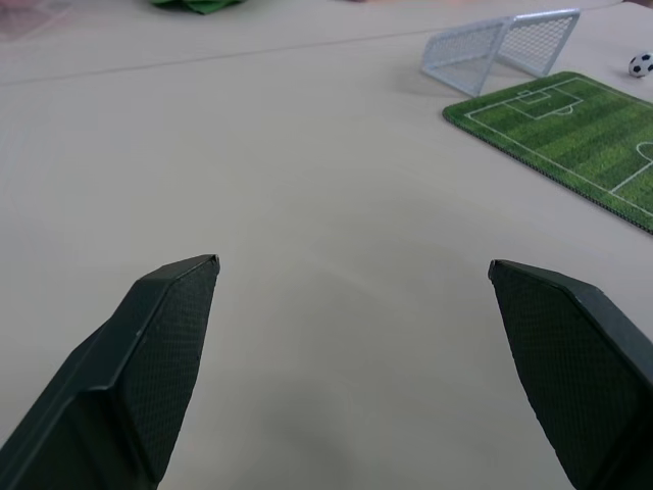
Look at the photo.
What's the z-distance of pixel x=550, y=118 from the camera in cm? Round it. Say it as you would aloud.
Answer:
Twenty-nine centimetres
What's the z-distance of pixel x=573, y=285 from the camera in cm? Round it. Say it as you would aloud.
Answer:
Eight centimetres
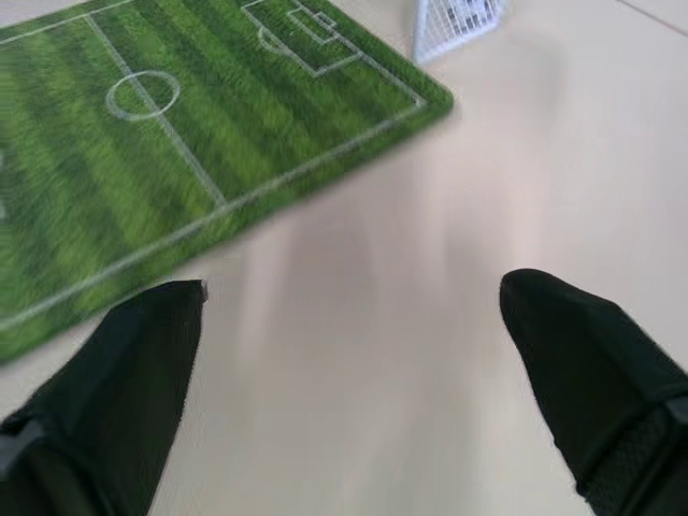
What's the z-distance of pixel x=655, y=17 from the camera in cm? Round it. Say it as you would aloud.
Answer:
Twenty-four centimetres
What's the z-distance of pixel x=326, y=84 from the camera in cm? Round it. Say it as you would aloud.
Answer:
Twenty-two centimetres
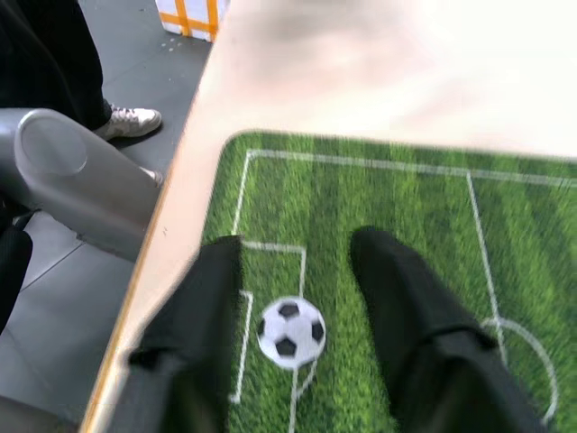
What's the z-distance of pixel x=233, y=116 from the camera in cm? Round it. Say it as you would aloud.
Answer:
Nineteen centimetres
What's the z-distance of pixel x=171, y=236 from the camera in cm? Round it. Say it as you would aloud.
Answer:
Fifteen centimetres
